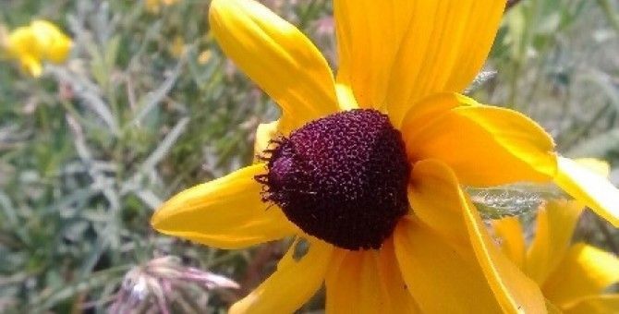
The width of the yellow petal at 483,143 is eight millimetres.
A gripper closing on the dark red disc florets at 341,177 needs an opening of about fifteen millimetres.
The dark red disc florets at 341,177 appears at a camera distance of one hundred seventy-five millimetres.
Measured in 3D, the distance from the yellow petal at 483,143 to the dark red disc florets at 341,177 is seventeen millimetres.
